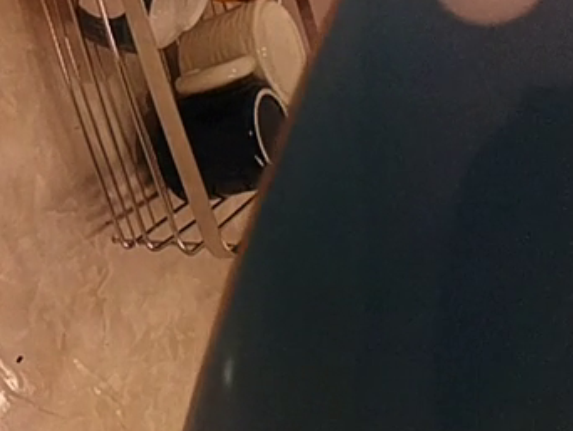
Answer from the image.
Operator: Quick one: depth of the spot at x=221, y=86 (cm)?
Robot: 45.6 centimeters.
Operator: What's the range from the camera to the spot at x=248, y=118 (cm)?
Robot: 43.0 centimeters.
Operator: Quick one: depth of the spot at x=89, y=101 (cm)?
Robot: 43.1 centimeters.
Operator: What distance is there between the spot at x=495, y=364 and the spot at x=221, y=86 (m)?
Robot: 0.427 meters.
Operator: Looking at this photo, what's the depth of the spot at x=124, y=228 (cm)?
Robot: 45.0 centimeters.
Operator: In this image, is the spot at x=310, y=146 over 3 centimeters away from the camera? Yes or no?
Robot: Yes.
